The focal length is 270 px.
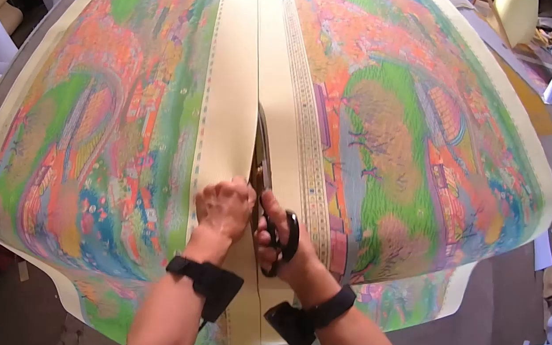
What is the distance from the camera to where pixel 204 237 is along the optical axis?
0.291m

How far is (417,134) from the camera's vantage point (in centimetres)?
45.9

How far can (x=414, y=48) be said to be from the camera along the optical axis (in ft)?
1.913

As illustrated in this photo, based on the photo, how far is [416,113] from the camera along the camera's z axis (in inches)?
19.00

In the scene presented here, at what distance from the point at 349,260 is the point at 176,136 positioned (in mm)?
332

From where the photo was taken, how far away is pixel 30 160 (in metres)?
0.399

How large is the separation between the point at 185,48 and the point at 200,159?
0.957 feet

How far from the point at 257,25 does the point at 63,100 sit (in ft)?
1.623

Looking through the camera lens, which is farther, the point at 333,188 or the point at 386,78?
the point at 386,78

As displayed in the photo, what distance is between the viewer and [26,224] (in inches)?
13.32

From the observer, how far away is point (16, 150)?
0.405m

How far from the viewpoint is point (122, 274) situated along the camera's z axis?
0.368m

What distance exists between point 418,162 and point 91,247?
1.833 ft

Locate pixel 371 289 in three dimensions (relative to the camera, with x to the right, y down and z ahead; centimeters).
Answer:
(28.5, 34.9, 72.1)

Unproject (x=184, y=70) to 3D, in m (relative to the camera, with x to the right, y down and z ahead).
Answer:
(-0.183, -0.203, 0.498)

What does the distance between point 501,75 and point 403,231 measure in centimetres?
63.7

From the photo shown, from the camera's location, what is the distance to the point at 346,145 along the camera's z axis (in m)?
0.434

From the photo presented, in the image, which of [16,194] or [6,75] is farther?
[6,75]

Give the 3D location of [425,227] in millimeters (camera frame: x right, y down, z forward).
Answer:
(235, 91, 378)

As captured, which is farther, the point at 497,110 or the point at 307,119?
the point at 497,110

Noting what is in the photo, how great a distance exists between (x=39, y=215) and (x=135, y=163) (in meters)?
0.216
